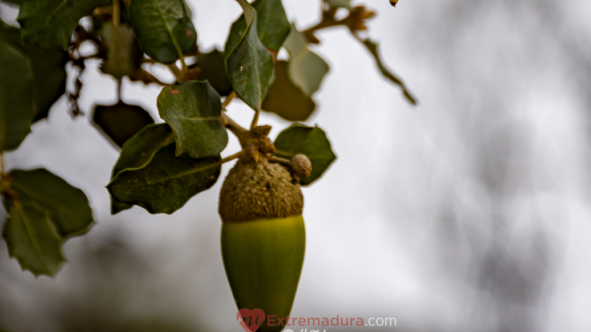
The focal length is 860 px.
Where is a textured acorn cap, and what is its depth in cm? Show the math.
Location: (259, 192)
Edges: (219, 193), (302, 192)
Span in pixels = √((302 - 219)² + (193 - 192)²) = 83 px
Physical span ≈ 1.6 cm
Depth = focal length · physical span / span in pixels = 860 · 1.6 / 83 = 16.6 cm
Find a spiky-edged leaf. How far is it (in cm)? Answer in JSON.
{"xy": [249, 60], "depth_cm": 16.9}
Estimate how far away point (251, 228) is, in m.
0.161
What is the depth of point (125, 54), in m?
0.194
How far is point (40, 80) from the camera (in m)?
0.215
